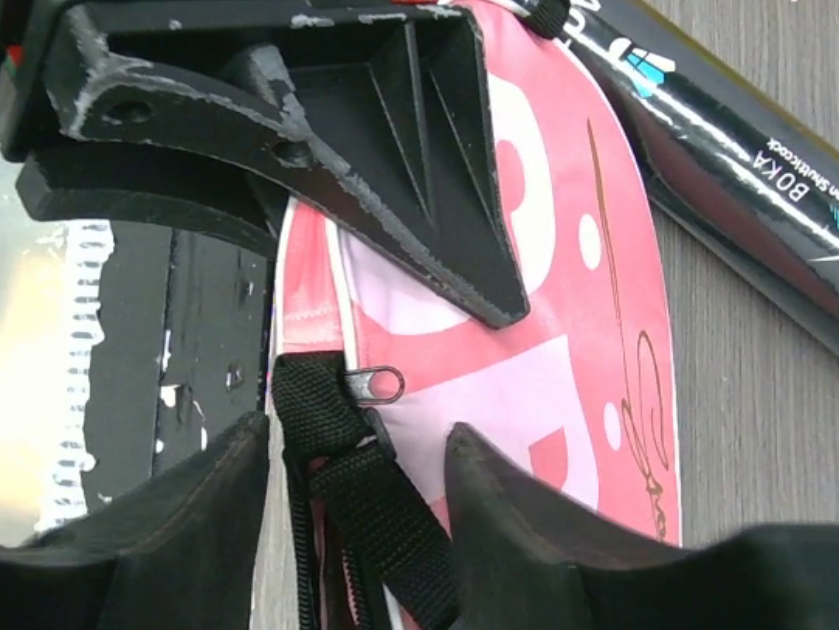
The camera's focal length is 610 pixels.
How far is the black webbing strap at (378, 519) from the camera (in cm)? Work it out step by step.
Actual span ≈ 2.0 cm
Opposite edges: (345, 539), (420, 495)
Span in pixels = sqrt((420 - 345)^2 + (539 - 495)^2) = 87 px
Depth = focal length * actual span / span in pixels = 610 * 2.0 / 87 = 14.0 cm
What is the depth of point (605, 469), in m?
0.201
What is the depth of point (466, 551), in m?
0.102
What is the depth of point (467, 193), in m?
0.160
